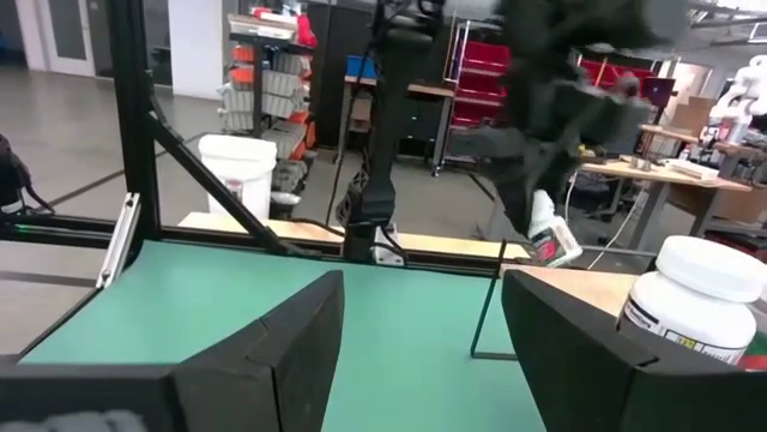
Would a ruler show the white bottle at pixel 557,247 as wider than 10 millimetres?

Yes.

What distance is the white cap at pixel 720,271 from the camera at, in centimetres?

Around 21.7 centimetres.

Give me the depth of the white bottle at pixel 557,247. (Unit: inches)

Around 14.1 inches.

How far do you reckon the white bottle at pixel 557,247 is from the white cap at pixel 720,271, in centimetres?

Around 14.5 centimetres.

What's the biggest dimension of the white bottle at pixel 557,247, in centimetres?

Around 6.0 centimetres.

